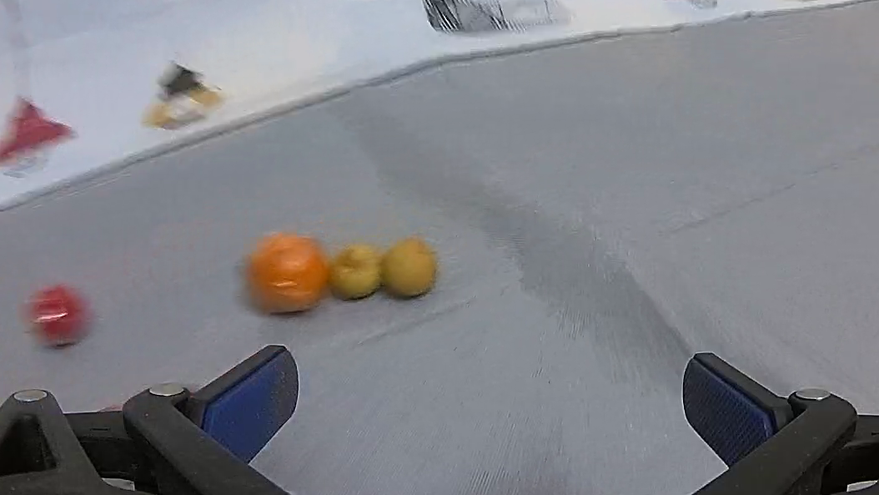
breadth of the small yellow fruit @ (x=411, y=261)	0.026 m
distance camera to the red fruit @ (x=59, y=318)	0.250 m
